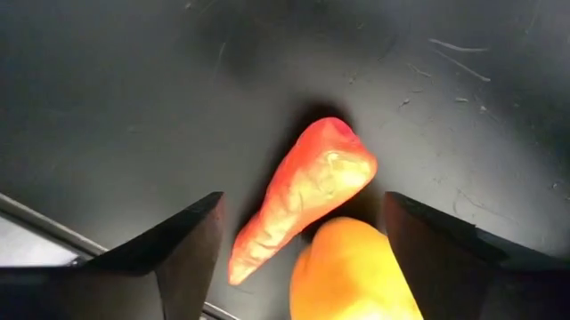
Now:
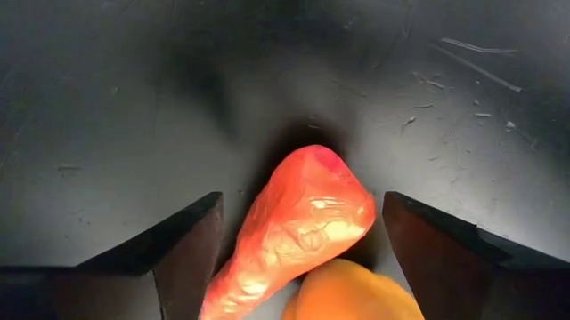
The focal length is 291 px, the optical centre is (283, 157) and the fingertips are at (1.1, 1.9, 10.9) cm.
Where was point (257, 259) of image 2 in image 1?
[285, 202]
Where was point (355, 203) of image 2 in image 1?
[362, 156]
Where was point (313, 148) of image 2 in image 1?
[330, 119]
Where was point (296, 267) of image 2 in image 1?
[314, 209]
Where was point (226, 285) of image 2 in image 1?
[255, 230]
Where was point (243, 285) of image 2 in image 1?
[269, 229]
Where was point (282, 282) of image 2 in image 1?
[301, 225]
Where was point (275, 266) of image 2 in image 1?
[298, 208]
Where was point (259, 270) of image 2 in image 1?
[285, 213]
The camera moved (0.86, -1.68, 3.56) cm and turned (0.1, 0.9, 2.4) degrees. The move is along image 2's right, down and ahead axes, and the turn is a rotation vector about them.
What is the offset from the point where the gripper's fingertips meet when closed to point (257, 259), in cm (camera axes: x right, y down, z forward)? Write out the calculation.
In image 1: (285, 202)
Lens distortion: small
Without the rotation = (285, 202) rotated by (-0.1, -0.9, -2.4) degrees = (282, 202)
Disparity in y = 202 − 259 = -57 px
Pixels from centre = 202 − 157 = 45 px
Depth = (focal length × move down − pixels from centre × move ahead) ÷ disparity = (291 × (-1.68) − 45 × 3.56) ÷ (-57) = (-488.88 − 160.2) ÷ (-57) = -649.08 ÷ (-57) = 11.4 cm
Right of the camera = (x − centre x) × depth ÷ focal length = (257 − 283) × 11.4 ÷ 291 = -1.0 cm
Down from the camera = (y − centre y) × depth ÷ focal length = (259 − 157) × 11.4 ÷ 291 = 4.0 cm
From the fingertips = (right, down, depth) − fingertips = (-1.0, 4.0, 11.4) − (1.1, 1.9, 10.9) = (-2.1, 2.1, 0.5) cm
Between the fingers? no
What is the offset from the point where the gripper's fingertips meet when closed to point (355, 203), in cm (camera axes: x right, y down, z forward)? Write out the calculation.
In image 1: (362, 156)
Lens distortion: small
Without the rotation = (362, 156) rotated by (-0.1, -0.9, -2.4) degrees = (357, 153)
Disparity in y = 153 − 203 = -50 px
Pixels from centre = 153 − 157 = -4 px
Depth = (focal length × move down − pixels from centre × move ahead) ÷ disparity = (291 × (-1.68) − (-4) × 3.56) ÷ (-50) = (-488.88 − (-14.24)) ÷ (-50) = -474.64 ÷ (-50) = 9.5 cm
Right of the camera = (x − centre x) × depth ÷ focal length = (355 − 283) × 9.5 ÷ 291 = 2.4 cm
Down from the camera = (y − centre y) × depth ÷ focal length = (203 − 157) × 9.5 ÷ 291 = 1.5 cm
From the fingertips = (right, down, depth) − fingertips = (2.4, 1.5, 9.5) − (1.1, 1.9, 10.9) = (1.3, -0.4, -1.4) cm
Between the fingers? yes
